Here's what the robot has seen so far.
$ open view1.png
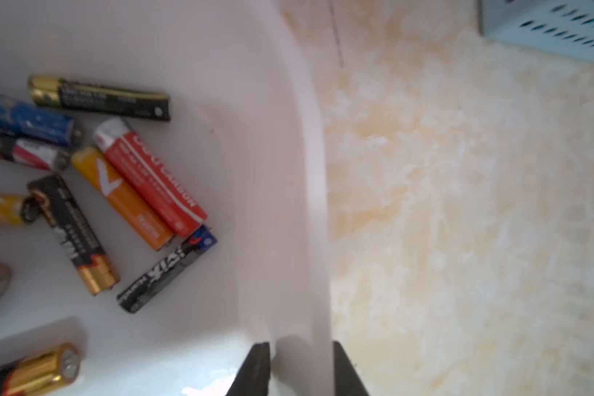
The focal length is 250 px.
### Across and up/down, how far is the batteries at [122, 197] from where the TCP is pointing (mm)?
Left: 67 mm; up: 51 mm.

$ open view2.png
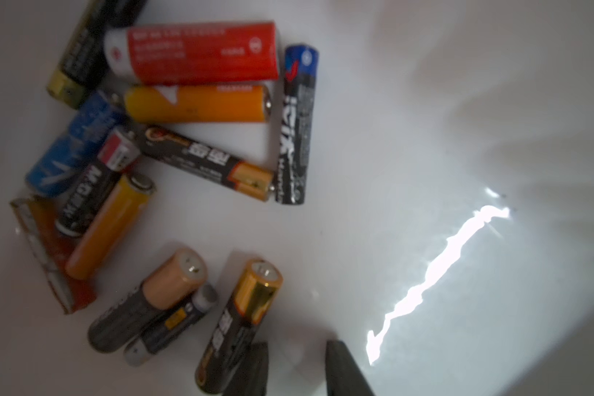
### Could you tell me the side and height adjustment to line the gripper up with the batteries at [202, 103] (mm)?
Left: 28 mm; up: 83 mm.

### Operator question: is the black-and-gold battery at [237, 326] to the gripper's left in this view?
Yes.

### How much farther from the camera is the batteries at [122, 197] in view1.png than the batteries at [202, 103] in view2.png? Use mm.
20 mm.

